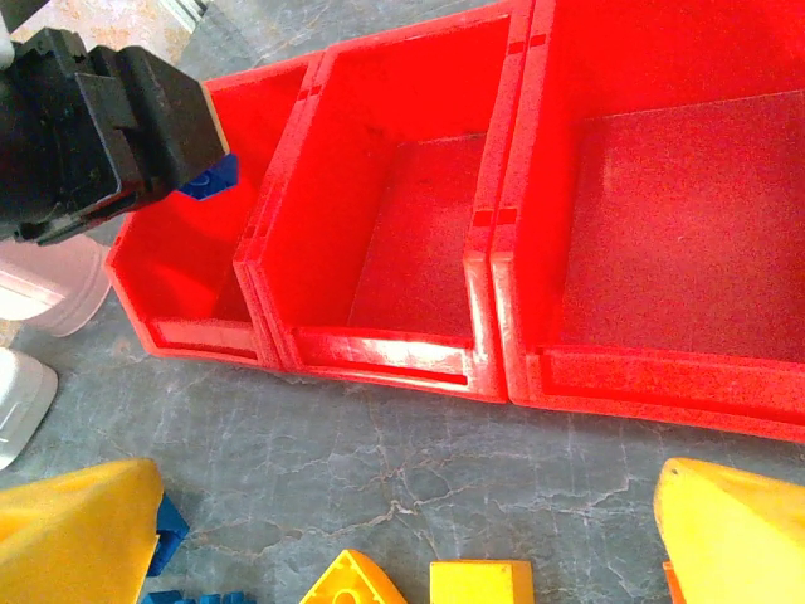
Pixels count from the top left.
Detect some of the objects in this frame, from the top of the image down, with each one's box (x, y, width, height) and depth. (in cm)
- red plastic bin: [492, 0, 313, 442], 22.9 cm
- red plastic bin: [242, 1, 291, 400], 30.3 cm
- red plastic bin: [107, 53, 215, 316], 32.2 cm
- clear plastic container: [0, 235, 109, 102], 39.2 cm

